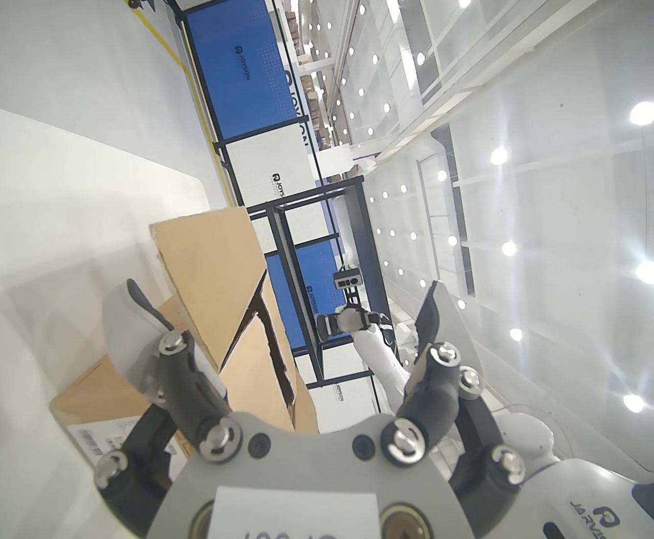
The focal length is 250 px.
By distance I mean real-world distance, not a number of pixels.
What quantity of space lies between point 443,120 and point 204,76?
4.212 m

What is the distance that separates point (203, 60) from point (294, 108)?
1209 mm

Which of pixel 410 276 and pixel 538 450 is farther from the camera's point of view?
pixel 410 276

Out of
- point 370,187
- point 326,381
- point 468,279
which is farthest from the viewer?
point 370,187

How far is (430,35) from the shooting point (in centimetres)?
383.5

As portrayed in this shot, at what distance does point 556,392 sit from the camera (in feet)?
12.719

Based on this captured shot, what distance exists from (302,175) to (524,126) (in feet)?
11.292

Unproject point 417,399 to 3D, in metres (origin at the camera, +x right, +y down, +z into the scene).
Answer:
(0.030, 0.035, 0.068)

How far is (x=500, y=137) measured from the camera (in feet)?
12.296

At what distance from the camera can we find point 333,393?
11.522ft

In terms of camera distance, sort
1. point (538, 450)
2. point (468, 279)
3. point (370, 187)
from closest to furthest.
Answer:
point (538, 450) → point (468, 279) → point (370, 187)

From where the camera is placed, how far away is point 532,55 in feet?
9.779

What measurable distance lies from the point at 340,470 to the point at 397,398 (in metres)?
0.649

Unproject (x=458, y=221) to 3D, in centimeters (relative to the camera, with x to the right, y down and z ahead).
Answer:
(301.8, -108.7, 498.4)

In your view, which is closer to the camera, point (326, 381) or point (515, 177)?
point (326, 381)

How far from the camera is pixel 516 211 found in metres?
3.871

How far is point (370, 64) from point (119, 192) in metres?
6.771

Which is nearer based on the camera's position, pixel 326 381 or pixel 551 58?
pixel 326 381

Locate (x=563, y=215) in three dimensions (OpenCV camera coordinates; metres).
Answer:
(3.621, -0.846, 3.293)

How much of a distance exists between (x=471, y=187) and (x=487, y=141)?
795 millimetres

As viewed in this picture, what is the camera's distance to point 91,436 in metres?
0.196

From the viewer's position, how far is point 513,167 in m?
3.714

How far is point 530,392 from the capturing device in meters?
4.208
